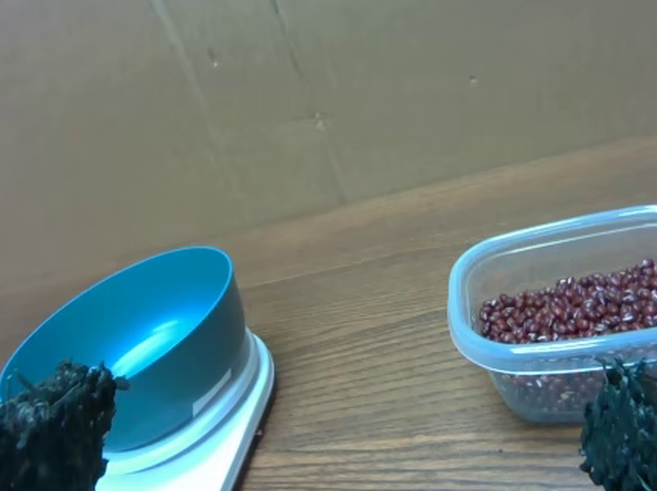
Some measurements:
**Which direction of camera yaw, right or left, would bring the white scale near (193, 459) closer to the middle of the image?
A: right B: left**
B

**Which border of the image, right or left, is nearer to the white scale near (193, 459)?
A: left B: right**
A

